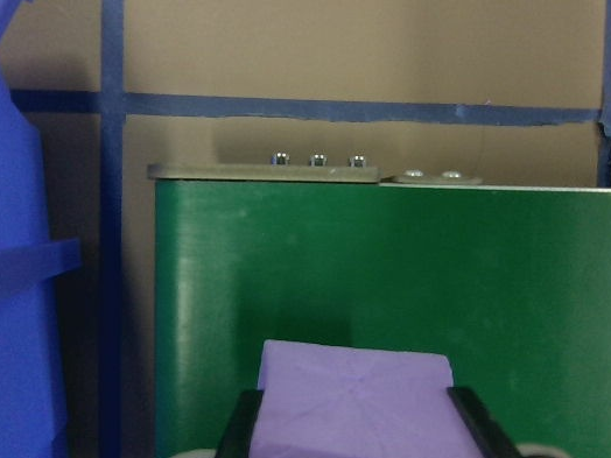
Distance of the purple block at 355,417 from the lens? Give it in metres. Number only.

0.136

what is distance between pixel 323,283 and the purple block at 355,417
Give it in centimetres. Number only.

6.2

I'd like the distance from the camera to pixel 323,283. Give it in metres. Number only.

0.191

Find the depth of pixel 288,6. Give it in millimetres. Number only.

253

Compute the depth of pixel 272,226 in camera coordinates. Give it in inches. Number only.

7.4

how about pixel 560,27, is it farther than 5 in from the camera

Yes.

